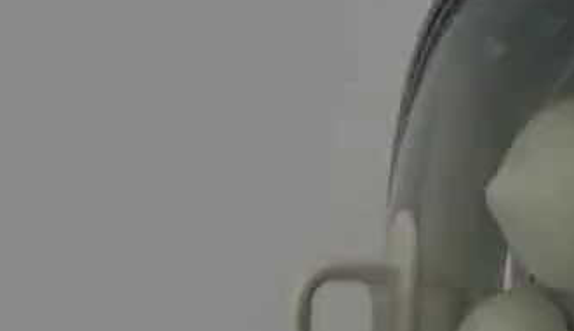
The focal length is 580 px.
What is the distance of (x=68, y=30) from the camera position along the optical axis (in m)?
0.54

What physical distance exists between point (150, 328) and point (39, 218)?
14.6 cm

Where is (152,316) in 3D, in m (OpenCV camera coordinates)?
(-0.128, 0.143, 0.533)

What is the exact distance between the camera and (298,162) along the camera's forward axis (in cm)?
54.3

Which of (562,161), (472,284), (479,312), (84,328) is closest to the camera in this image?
(562,161)

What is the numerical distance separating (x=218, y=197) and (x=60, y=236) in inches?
6.05

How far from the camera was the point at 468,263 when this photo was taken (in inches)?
12.57

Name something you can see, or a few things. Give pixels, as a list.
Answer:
- glass lid (501, 107)

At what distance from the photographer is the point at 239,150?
543 mm

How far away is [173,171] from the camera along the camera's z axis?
1.776 ft

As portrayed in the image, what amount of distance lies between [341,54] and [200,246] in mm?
222

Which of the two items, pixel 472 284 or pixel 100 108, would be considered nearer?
pixel 472 284

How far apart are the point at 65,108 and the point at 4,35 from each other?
0.09 metres

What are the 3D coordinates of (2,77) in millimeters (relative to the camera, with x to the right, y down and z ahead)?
(-261, -80, 527)

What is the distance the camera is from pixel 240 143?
0.54 meters

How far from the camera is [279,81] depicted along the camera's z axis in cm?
54.6

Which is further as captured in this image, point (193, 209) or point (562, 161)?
point (193, 209)

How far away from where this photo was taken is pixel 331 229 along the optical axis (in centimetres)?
53.8
